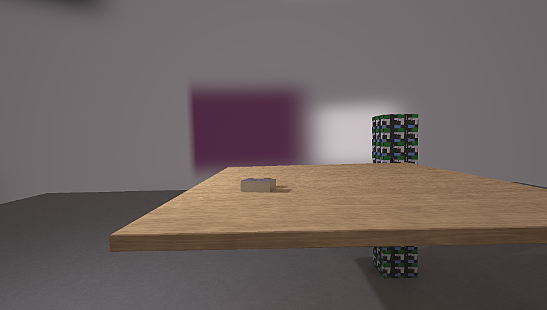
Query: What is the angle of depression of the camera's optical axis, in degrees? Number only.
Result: 3
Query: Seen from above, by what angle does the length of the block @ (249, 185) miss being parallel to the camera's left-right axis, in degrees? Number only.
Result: 19
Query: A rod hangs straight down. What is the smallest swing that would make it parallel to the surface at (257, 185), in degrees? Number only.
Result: 0
